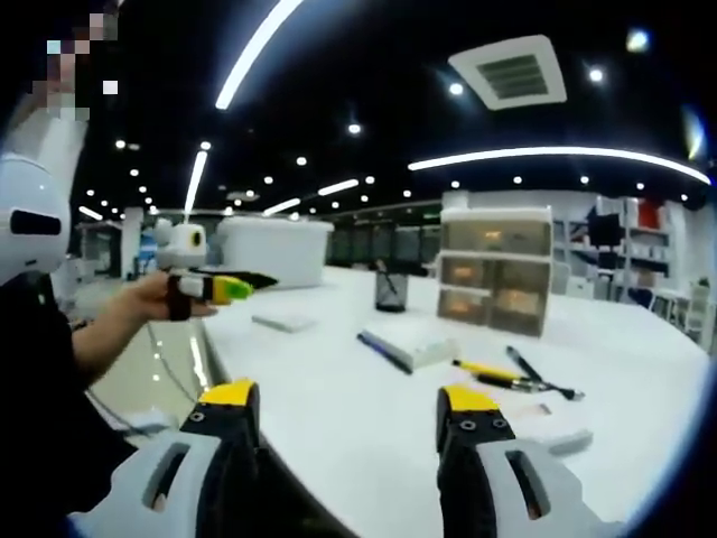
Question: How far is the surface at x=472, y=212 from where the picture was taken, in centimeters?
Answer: 39 centimeters

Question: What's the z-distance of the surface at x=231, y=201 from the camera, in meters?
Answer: 5.40 meters

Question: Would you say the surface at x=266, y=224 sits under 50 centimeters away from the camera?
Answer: No

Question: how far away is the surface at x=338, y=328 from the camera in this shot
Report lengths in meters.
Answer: 0.42 meters

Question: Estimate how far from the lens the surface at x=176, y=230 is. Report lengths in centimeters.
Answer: 26 centimeters

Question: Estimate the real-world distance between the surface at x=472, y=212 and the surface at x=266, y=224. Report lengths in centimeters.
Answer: 60 centimeters

